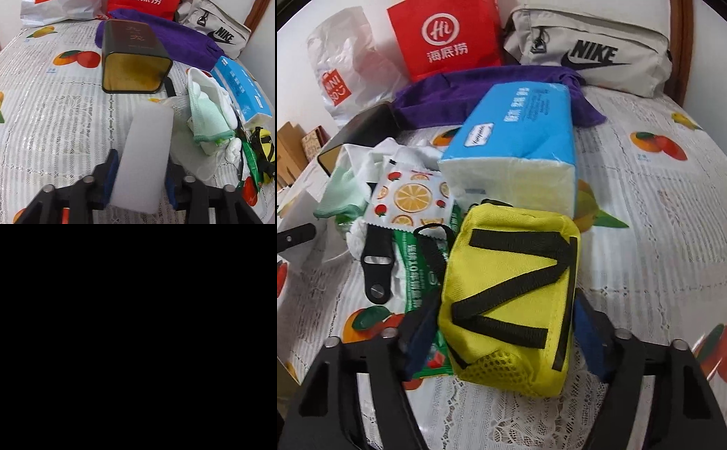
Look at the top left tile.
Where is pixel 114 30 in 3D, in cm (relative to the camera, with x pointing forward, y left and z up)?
(16.4, 3.2, 11.2)

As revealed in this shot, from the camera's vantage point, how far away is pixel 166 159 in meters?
0.097

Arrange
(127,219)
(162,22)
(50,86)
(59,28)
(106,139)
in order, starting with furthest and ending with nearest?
(162,22) → (59,28) → (50,86) → (106,139) → (127,219)

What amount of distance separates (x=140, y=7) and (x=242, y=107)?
0.400 metres

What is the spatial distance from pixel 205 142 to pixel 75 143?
0.465 ft

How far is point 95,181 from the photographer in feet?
0.232

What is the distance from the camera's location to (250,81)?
0.211 meters

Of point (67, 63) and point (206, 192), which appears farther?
point (67, 63)

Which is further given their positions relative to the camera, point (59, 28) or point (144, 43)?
point (59, 28)

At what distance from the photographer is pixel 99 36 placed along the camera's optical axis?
22.3 centimetres

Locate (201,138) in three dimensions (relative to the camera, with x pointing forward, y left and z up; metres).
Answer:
(0.117, -0.059, -0.024)

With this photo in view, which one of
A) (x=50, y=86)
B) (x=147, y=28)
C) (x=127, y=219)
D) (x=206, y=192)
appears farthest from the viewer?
(x=147, y=28)

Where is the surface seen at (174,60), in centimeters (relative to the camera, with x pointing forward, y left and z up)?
(27.4, -7.8, 11.0)

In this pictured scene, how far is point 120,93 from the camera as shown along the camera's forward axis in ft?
0.597

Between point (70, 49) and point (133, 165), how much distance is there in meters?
0.236

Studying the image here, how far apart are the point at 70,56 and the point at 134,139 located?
0.192 m

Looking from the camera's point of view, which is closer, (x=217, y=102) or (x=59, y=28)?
(x=217, y=102)

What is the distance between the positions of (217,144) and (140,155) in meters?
0.097

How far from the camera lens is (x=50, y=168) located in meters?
0.105

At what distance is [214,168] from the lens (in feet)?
0.478

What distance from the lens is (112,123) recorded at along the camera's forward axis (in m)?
0.152

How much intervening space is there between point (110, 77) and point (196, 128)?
0.110 metres

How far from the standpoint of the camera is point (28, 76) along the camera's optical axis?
0.162 m
